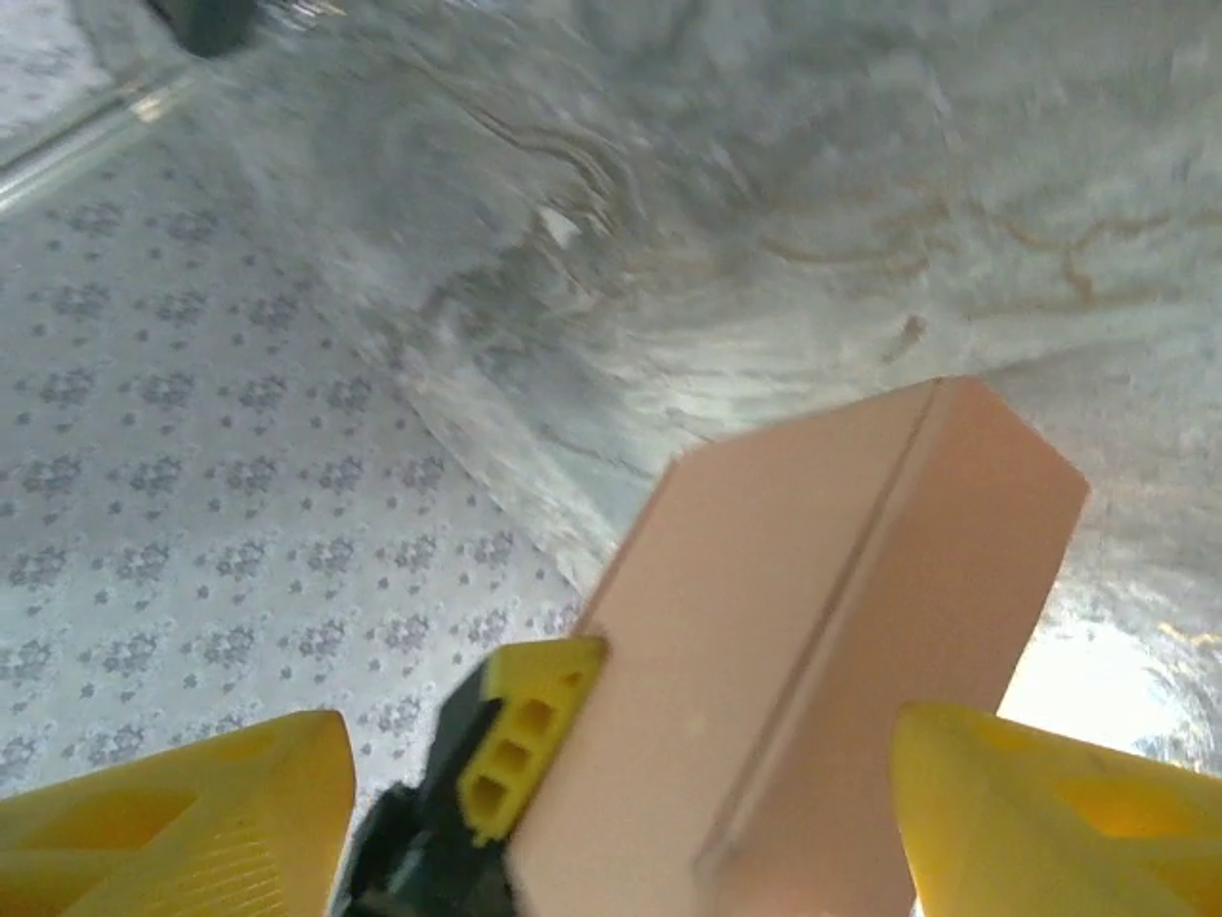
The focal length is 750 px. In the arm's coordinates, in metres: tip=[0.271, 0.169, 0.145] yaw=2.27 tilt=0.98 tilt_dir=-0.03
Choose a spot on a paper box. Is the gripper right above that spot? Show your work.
Paper box: pixel (821, 572)
Spot straight below the gripper: (1130, 174)
Gap right in the picture ~ 0.004 m
Gap up in the picture ~ -0.040 m
Picture right, in the arm's axes = (cos(yaw), sin(yaw)) = (cos(2.27), sin(2.27)) = (-0.644, 0.765)
Picture up, in the arm's axes = (-sin(yaw), cos(yaw)) = (-0.765, -0.644)
Move = gap right * picture right + gap up * picture up = 0.004 * (-0.644, 0.765) + (-0.040) * (-0.765, -0.644) = (0.028, 0.029) m
Goal = tip + move = (0.271, 0.169) + (0.028, 0.029) = (0.299, 0.198) m
Distance to move = sqrt(0.028**2 + 0.029**2) = 0.040 m
Lined up (within 0.02 m)? 0.040 >= 0.02, so no
